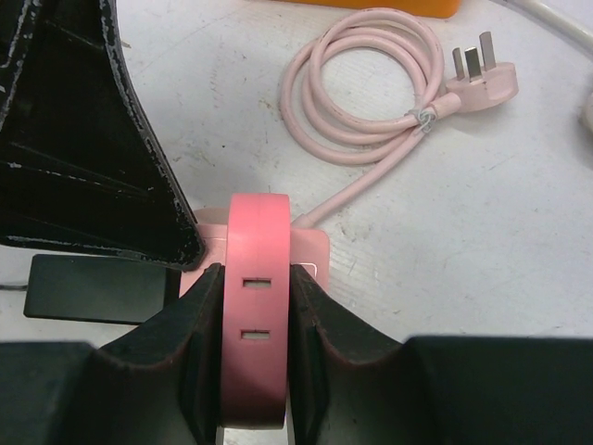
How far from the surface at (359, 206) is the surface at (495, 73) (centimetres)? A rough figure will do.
11 cm
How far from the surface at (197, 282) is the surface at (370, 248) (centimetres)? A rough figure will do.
15 cm
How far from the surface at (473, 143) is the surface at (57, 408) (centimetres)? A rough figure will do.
27 cm
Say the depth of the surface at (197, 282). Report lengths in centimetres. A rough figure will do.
12 cm
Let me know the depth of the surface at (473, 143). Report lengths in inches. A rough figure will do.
10 in
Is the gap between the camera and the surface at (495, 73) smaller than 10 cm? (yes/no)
No
